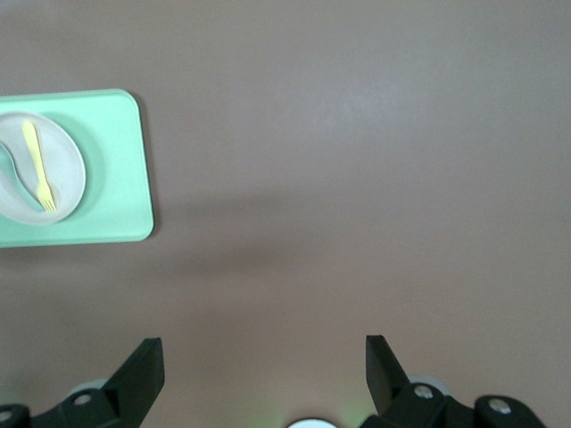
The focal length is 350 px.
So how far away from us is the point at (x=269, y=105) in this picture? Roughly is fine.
about 58 cm

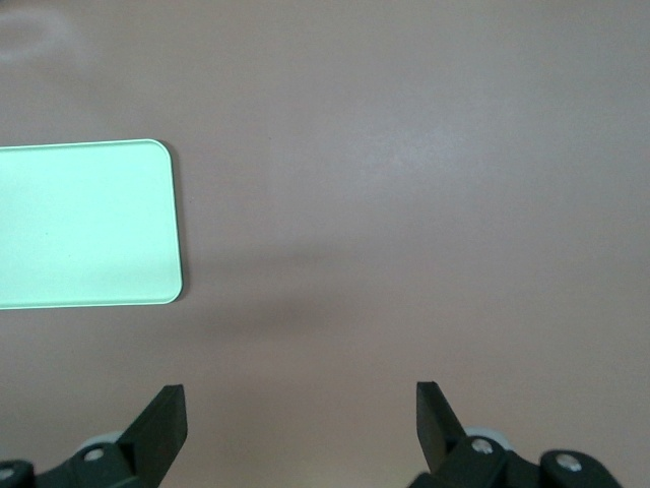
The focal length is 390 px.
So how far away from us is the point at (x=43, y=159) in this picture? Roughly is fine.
about 63 cm

